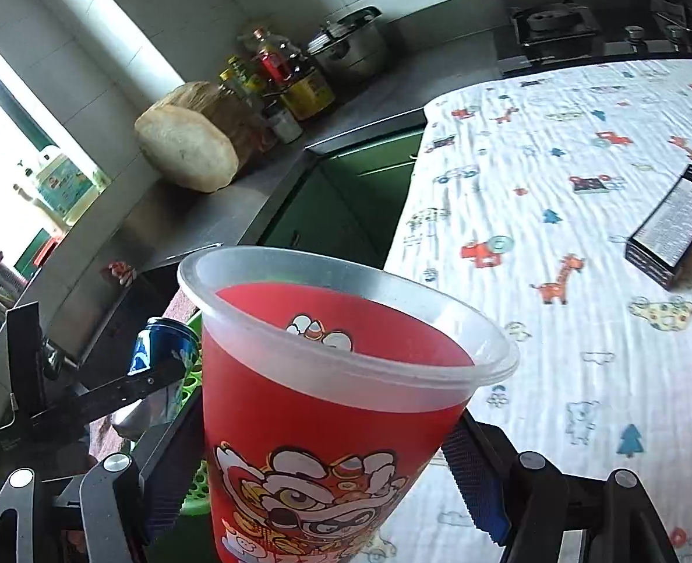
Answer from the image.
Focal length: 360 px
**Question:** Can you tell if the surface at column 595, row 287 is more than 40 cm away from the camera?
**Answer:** Nope.

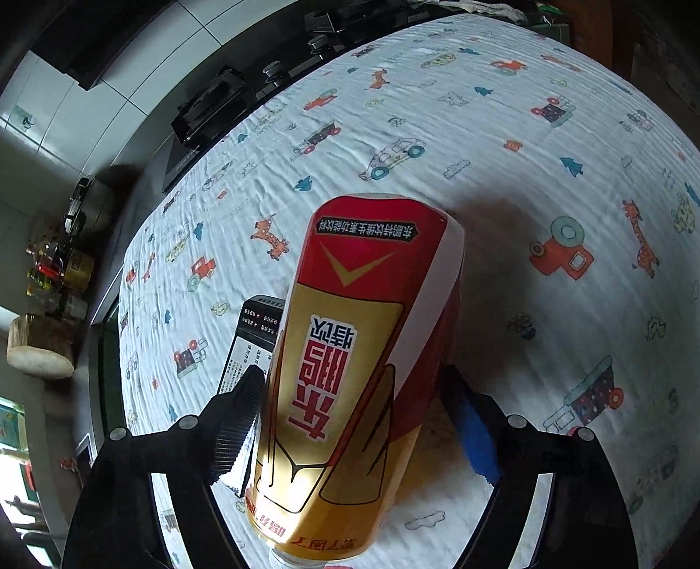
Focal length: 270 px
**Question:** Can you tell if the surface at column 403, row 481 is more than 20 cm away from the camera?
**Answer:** Nope.

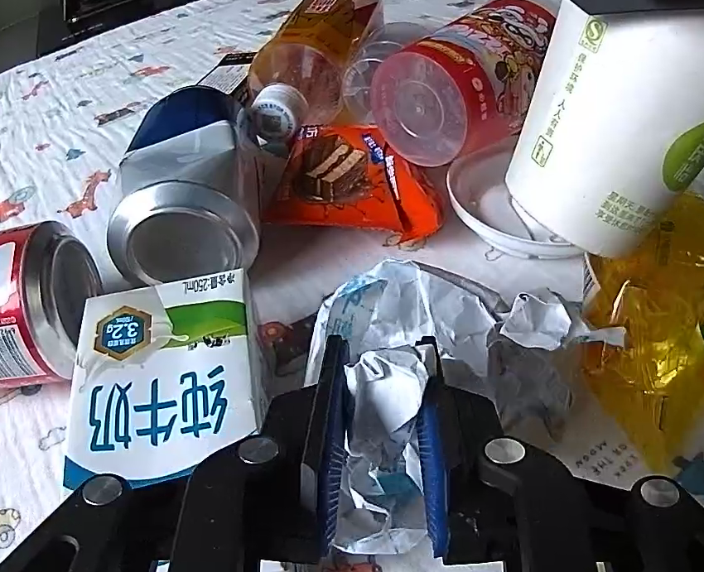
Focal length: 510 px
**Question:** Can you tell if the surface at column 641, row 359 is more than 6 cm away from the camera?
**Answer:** Yep.

